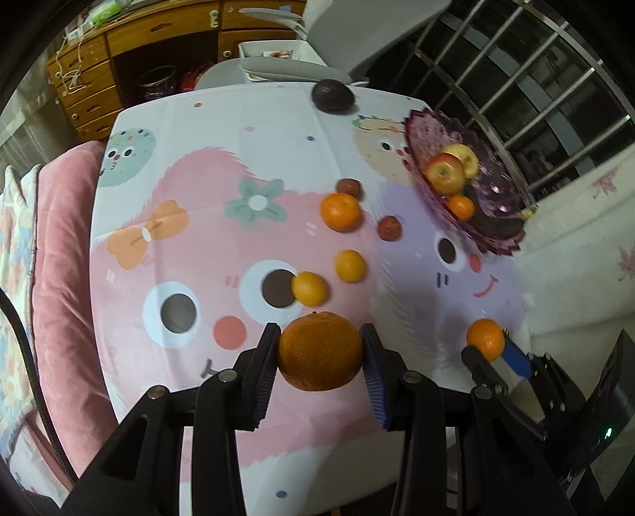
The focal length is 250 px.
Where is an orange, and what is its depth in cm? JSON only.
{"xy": [320, 351], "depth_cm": 9.3}
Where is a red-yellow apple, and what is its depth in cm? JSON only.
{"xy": [444, 171], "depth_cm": 30.6}
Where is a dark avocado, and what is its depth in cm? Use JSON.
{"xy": [331, 95], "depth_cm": 31.1}
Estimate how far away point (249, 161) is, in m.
0.287
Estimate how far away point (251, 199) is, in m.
0.272
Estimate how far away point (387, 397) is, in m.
0.067
